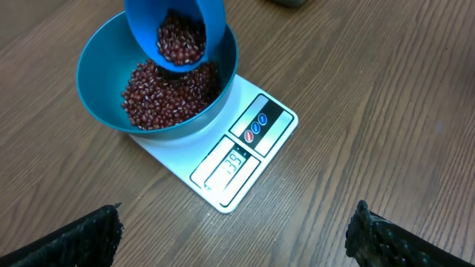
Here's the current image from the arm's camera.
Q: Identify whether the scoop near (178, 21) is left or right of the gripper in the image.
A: left
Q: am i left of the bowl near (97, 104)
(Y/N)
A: N
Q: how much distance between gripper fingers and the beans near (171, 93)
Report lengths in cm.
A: 21.3
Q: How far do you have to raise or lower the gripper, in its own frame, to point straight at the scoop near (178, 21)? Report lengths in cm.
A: 6.8 up
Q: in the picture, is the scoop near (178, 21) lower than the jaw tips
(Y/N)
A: N
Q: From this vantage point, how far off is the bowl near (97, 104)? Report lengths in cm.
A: 24.7
